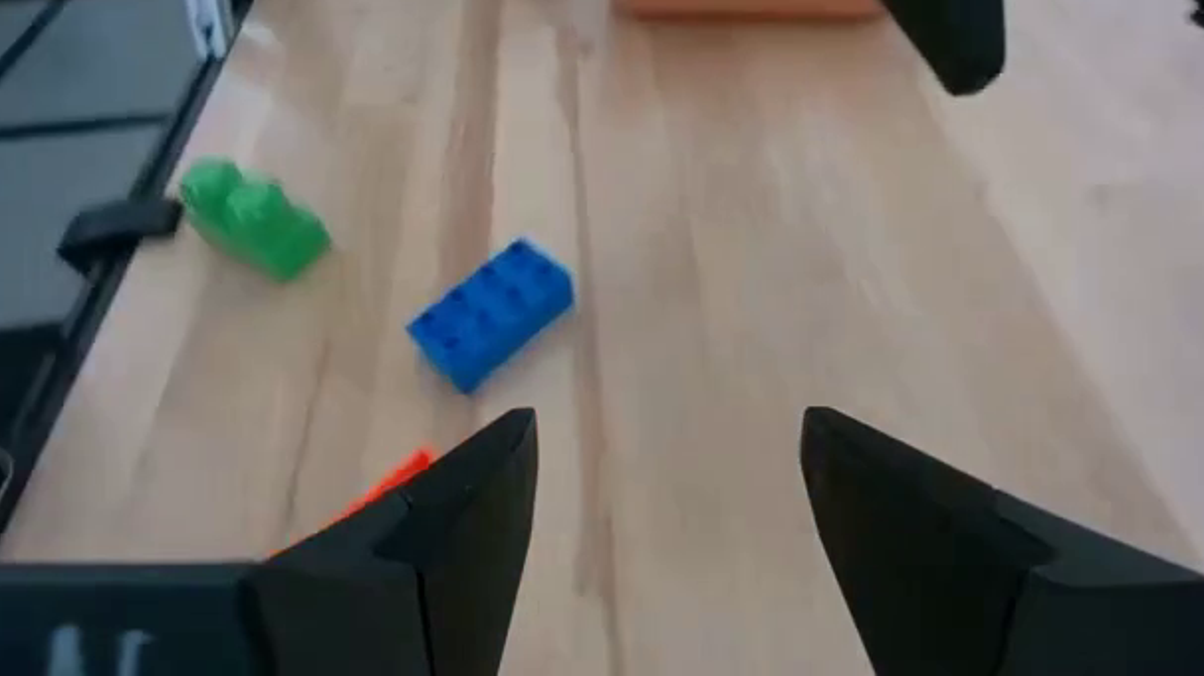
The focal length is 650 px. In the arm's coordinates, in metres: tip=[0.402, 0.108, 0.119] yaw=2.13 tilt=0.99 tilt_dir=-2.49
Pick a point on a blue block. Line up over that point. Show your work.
Blue block: pixel (508, 300)
Going straight down, the gripper lands at: (693, 605)
Gap right in the picture ≈ -0.066 m
Gap up in the picture ≈ 0.112 m
Picture right, in the arm's axes = (cos(yaw), sin(yaw)) = (cos(2.13), sin(2.13)) = (-0.531, 0.848)
Picture up, in the arm's axes = (-sin(yaw), cos(yaw)) = (-0.848, -0.531)
Move = gap right × picture right + gap up × picture up = -0.066 × (-0.531, 0.848) + 0.112 × (-0.848, -0.531) = (-0.060, -0.115) m
Goal = tip + move = (0.402, 0.108) + (-0.060, -0.115) = (0.342, -0.007) m
Length of the move = √((-0.060)² + (-0.115)²) = 0.130 m
Lined up to begin with (within 0.02 m)? 0.130 ≥ 0.02, so no
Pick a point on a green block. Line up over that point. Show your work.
Green block: pixel (242, 213)
Going straight down, the gripper lands at: (693, 605)
Gap right in the picture ≈ -0.183 m
Gap up in the picture ≈ 0.155 m
Picture right, in the arm's axes = (cos(yaw), sin(yaw)) = (cos(2.13), sin(2.13)) = (-0.531, 0.848)
Picture up, in the arm's axes = (-sin(yaw), cos(yaw)) = (-0.848, -0.531)
Move = gap right × picture right + gap up × picture up = -0.183 × (-0.531, 0.848) + 0.155 × (-0.848, -0.531) = (-0.034, -0.237) m
Goal = tip + move = (0.402, 0.108) + (-0.034, -0.237) = (0.368, -0.129) m
Length of the move = √((-0.034)² + (-0.237)²) = 0.239 m
Lined up to begin with (within 0.02 m)? 0.239 ≥ 0.02, so no
